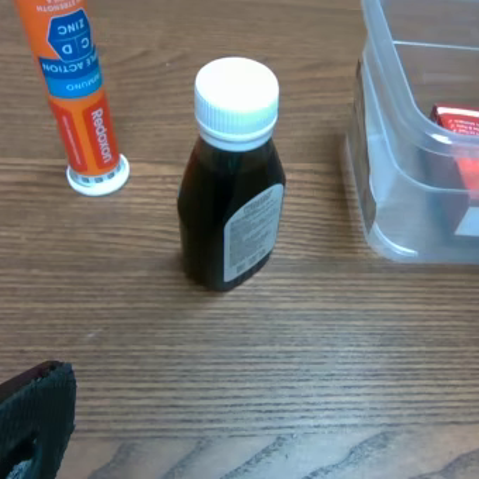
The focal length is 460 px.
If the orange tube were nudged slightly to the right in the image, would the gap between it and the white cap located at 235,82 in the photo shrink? yes
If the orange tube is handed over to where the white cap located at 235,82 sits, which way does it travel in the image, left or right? right
